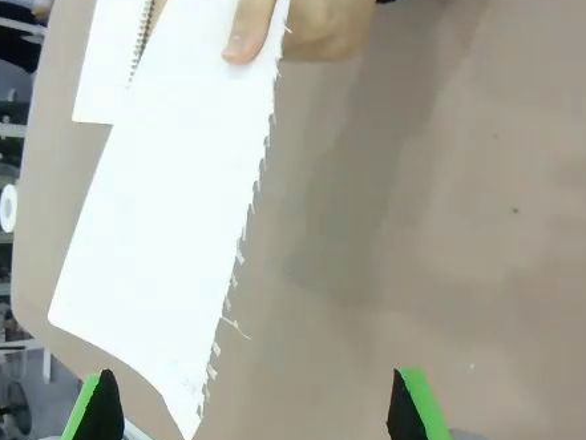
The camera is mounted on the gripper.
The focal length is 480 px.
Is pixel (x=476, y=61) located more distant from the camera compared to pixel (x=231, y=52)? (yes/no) Yes.
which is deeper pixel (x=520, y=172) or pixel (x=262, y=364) Pixel (x=262, y=364).
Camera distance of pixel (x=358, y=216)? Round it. Around 38 cm.
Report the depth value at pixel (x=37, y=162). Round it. Around 70 cm.
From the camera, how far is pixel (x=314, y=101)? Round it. Around 40 cm.
